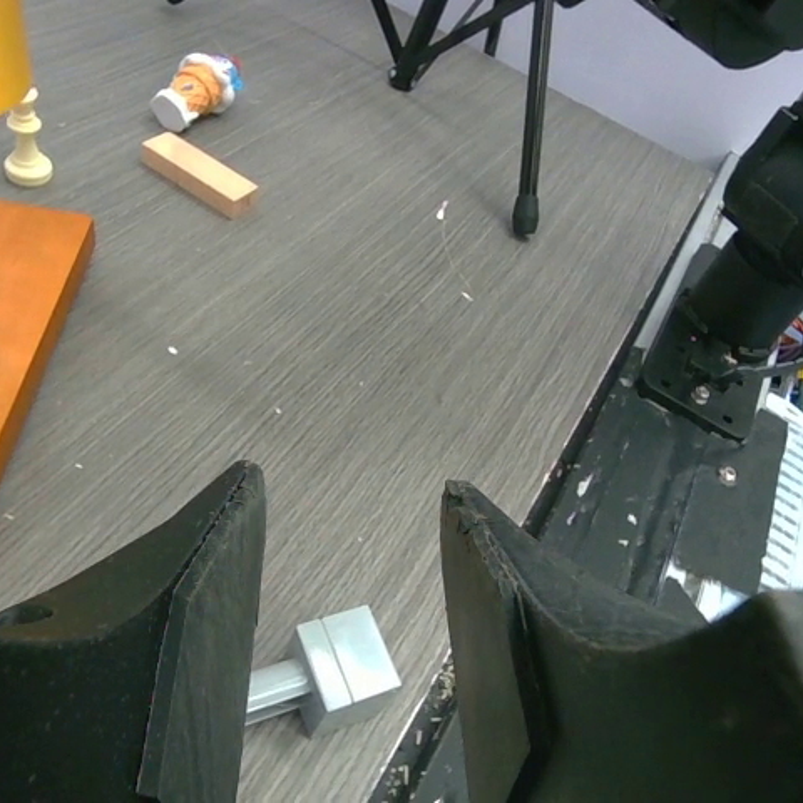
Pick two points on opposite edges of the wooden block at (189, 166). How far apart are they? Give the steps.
Real size ~ 7.9 cm
Edges: (147, 140), (250, 206)
Size in pixels = sqrt((250 - 147)**2 + (206 - 140)**2) = 122 px
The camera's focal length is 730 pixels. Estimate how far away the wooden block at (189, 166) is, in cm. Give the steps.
Distance = focal length * real size / size in pixels = 730 * 7.9 / 122 = 47.3 cm
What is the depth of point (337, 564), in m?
0.310
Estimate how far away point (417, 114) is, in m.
0.594
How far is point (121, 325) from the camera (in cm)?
36.7
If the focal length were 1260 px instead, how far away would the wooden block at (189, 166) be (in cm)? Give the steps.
Distance = focal length * real size / size in pixels = 1260 * 7.9 / 122 = 81.6 cm
